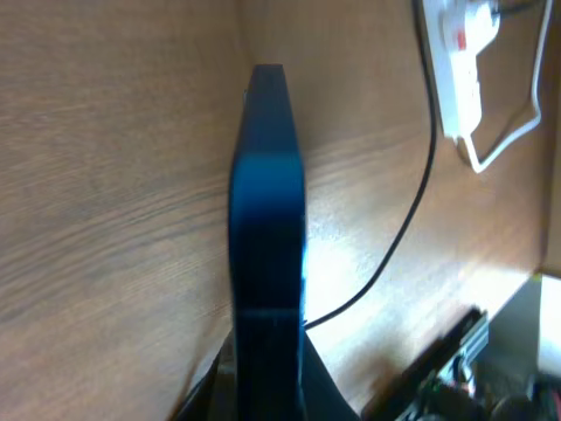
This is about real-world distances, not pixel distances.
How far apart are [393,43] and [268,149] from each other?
390 mm

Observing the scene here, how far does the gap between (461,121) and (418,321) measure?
0.881 feet

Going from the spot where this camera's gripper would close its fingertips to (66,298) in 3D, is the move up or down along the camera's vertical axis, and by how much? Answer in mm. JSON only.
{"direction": "down", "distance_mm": 21}

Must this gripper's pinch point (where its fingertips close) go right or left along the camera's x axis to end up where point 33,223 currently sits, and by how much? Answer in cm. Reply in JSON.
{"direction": "left", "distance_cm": 14.0}

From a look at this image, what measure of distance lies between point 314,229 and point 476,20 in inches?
10.64

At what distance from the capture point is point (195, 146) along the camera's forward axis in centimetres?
27.3

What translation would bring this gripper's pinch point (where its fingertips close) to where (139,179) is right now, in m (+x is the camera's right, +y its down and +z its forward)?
(-0.091, -0.055, 0.156)

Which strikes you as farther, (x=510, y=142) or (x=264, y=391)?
(x=510, y=142)

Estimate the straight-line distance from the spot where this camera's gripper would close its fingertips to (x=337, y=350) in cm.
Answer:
34.9

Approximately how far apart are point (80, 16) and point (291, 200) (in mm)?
225

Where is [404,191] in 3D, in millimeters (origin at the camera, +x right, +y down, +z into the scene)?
(147, -23, 453)

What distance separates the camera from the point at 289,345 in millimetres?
63

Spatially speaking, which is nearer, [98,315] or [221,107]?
[98,315]

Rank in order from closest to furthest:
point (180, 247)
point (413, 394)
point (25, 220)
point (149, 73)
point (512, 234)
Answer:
1. point (25, 220)
2. point (149, 73)
3. point (180, 247)
4. point (413, 394)
5. point (512, 234)

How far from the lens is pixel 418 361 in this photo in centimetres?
54.4

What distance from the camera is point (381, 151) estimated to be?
0.412 meters

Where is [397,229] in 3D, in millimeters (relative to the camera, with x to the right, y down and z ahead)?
(140, 23, 456)

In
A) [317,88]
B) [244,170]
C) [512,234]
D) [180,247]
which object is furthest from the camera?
[512,234]

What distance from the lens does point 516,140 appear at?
638 mm

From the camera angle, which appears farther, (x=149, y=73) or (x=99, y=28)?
(x=149, y=73)

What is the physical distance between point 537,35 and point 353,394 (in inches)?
24.83

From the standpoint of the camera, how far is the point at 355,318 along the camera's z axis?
43.0 cm

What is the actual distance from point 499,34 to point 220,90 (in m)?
0.473

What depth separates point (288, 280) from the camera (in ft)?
0.193

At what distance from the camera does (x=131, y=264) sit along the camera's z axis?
25.6 centimetres

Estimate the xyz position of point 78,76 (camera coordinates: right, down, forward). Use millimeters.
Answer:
(-119, -79, 219)

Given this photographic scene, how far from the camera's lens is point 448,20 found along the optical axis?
15.97 inches
